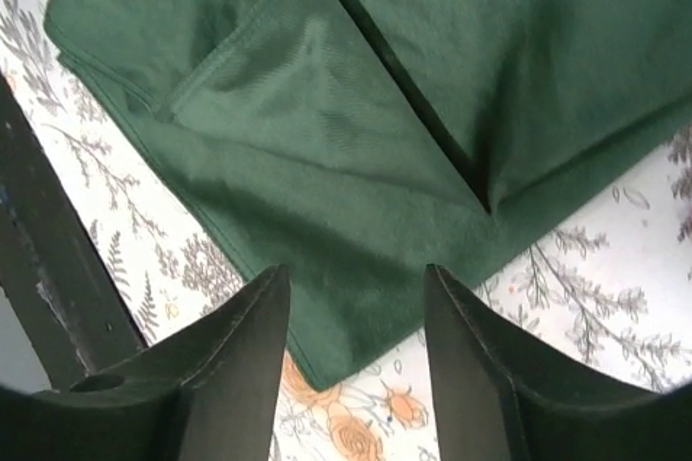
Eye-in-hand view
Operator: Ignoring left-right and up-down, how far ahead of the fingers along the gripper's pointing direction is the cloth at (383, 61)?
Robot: 10.0 centimetres
